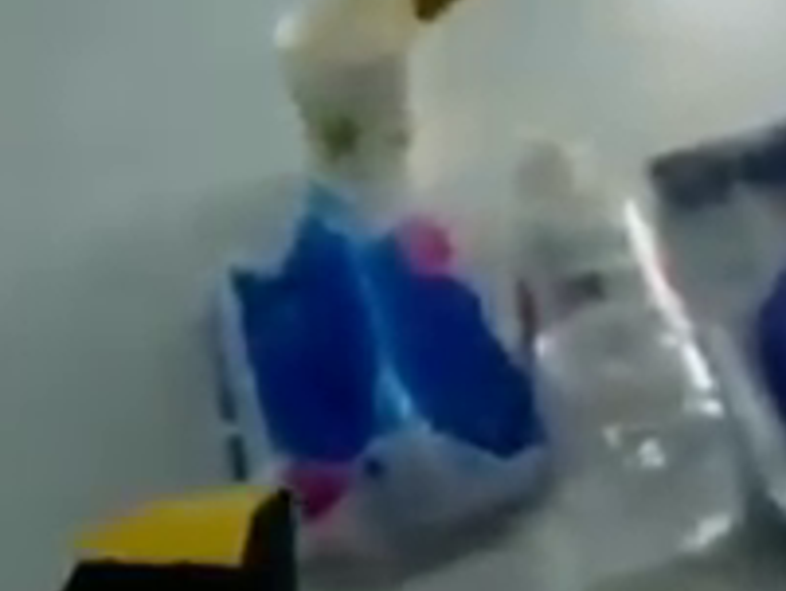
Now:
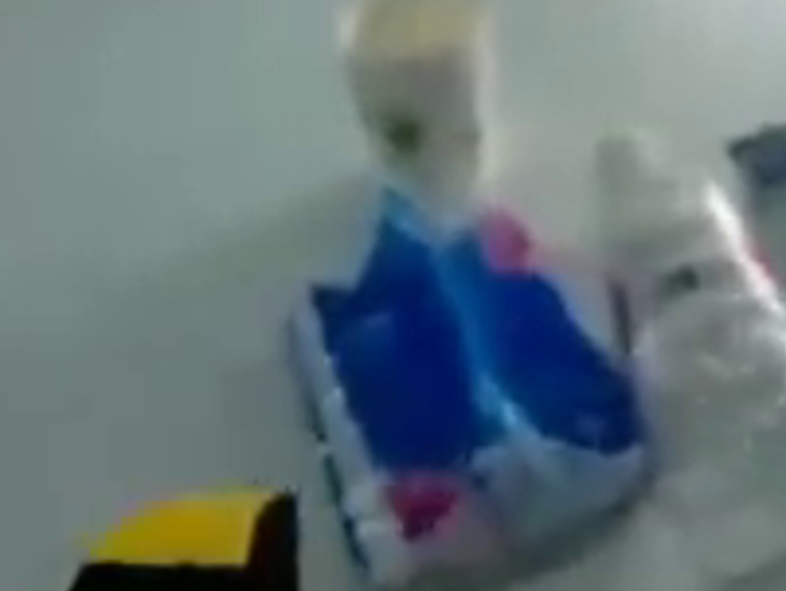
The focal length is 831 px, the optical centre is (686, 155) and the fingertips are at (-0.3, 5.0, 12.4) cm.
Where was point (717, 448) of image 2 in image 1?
[610, 455]
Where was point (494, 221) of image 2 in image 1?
[418, 223]
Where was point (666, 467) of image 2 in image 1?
[560, 471]
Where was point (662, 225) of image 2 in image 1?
[579, 236]
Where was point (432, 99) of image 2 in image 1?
[367, 102]
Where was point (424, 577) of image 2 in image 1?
[318, 562]
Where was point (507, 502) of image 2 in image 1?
[400, 494]
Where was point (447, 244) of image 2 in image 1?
[369, 242]
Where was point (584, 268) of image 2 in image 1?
[500, 273]
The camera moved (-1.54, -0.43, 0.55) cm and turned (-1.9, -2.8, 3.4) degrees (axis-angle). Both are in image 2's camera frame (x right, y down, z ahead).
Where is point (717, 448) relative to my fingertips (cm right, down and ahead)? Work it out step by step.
In image 1: (610, 455)
Lens distortion: too large to triangulate
Estimated depth ≈ 23.5 cm
Right of the camera ≈ 0.9 cm
Down from the camera ≈ 8.7 cm
Offset = (right, down, depth) − fingertips = (0.9, 8.7, 23.5) − (-0.3, 5.0, 12.4) = (1.2, 3.7, 11.1) cm
If I closed now, would that point be between the fingertips? no
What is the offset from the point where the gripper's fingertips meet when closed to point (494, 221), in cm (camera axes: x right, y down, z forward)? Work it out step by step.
In image 1: (418, 223)
Lens distortion: too large to triangulate
Estimated depth ≈ 33.2 cm
Right of the camera = (x − centre x) × depth / focal length = (494 − 686) × 33.2 / 831 = -7.7 cm
Down from the camera = (y − centre y) × depth / focal length = (221 − 155) × 33.2 / 831 = 2.6 cm
Offset = (right, down, depth) − fingertips = (-7.7, 2.6, 33.2) − (-0.3, 5.0, 12.4) = (-7.4, -2.4, 20.8) cm
If I closed now, would that point be between the fingertips? no
